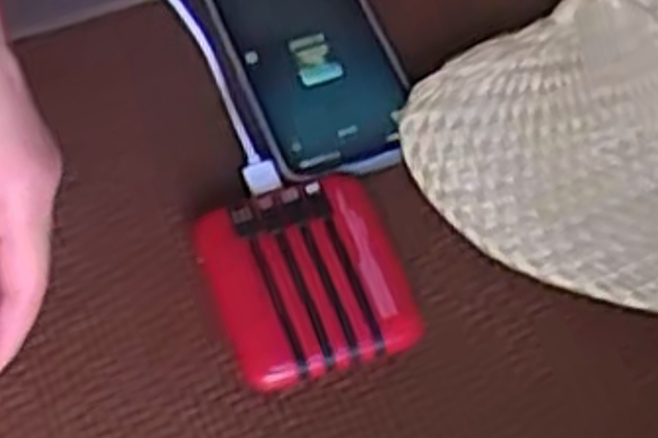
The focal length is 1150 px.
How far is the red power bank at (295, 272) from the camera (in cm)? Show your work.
Edge pixels: (274, 193), (340, 371)
Physical span ≈ 8.7 cm
Span in the image = √((340 - 274)² + (371 - 193)²) = 190 px
Depth = focal length · physical span / span in the image = 1150 · 8.7 / 190 = 52.7 cm
